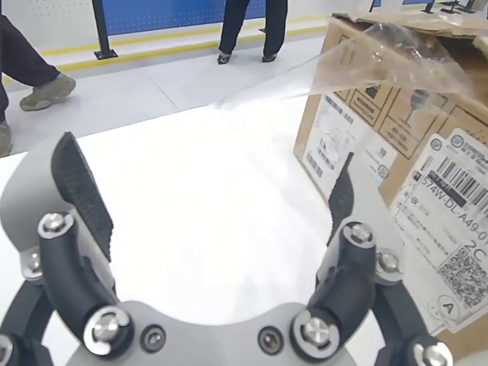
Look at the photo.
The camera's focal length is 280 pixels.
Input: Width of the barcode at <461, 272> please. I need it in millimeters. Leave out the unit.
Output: 27
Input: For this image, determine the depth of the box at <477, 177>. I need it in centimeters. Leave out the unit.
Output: 14.2
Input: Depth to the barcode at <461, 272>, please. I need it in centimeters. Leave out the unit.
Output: 15.7
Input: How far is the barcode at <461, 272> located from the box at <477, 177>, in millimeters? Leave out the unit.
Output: 61
